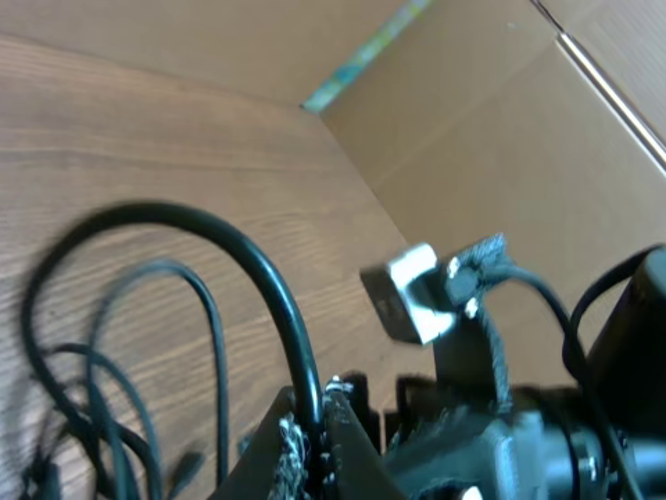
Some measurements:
Is the teal tape strip at column 368, row 56 or the cardboard wall at column 540, row 153 the nearer one?
the cardboard wall

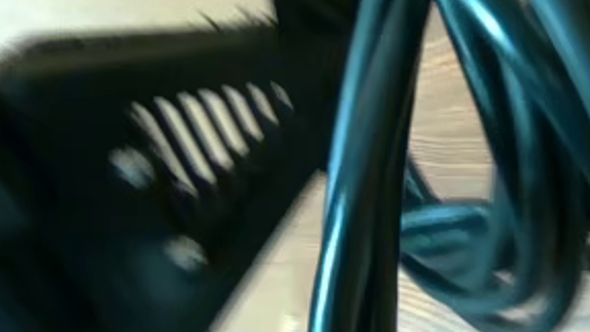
Is pixel column 261, row 220 or pixel column 5, row 132 the nearer one?
pixel column 5, row 132

